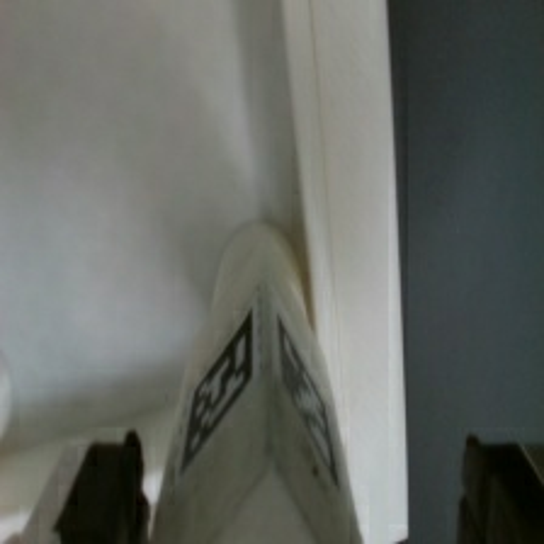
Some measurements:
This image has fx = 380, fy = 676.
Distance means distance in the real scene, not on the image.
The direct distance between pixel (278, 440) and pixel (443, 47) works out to 11.1 cm.
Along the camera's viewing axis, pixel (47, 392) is 15.0 cm out.
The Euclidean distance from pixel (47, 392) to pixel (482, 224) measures 17.3 cm.
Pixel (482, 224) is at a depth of 14.9 cm.
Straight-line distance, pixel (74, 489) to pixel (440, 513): 15.7 cm.
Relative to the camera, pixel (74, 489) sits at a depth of 7.1 cm.
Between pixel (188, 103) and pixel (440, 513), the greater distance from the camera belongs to pixel (440, 513).
